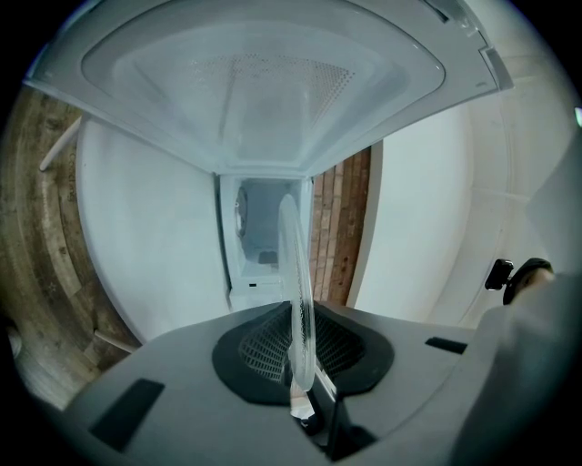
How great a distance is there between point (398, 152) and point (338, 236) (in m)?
0.60

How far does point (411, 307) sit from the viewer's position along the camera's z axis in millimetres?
1077

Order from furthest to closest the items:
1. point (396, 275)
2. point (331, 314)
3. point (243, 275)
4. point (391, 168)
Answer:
point (396, 275) → point (391, 168) → point (243, 275) → point (331, 314)

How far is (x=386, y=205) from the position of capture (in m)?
0.66

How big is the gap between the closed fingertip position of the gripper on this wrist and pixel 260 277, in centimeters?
31.9

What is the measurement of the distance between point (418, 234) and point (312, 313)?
1.10m

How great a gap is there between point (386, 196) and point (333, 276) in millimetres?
596

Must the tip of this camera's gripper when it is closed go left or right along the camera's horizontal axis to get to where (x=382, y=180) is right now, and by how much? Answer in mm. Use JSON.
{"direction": "right", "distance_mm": 436}

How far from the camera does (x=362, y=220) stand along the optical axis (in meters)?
0.81

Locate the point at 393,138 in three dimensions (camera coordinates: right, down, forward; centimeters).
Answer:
(52.3, -49.6, 56.1)

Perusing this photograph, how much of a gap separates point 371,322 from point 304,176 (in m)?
0.34

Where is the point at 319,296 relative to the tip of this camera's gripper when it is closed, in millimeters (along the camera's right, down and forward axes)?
(162, 415, 810)

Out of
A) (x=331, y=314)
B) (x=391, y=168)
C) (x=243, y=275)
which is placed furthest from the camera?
(x=391, y=168)

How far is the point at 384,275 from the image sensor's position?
0.81 meters

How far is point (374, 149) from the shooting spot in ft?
2.12

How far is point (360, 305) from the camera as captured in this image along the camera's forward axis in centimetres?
84.6

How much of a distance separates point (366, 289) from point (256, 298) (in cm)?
74.4

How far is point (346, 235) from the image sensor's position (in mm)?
815

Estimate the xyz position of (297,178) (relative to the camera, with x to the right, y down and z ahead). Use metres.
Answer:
(0.005, -0.141, 0.357)

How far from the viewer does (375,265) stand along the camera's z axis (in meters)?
0.76

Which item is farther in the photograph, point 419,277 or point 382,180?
point 419,277

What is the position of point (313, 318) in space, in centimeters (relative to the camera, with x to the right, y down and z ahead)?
(1.3, 6.7, 9.4)

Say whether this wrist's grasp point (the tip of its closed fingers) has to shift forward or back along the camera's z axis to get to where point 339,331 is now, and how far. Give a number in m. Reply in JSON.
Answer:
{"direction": "back", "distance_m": 0.043}

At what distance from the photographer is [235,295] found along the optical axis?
1.218 feet

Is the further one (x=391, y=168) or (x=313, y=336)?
(x=391, y=168)

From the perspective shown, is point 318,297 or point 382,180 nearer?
point 382,180

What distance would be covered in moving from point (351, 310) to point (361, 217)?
82.3 cm
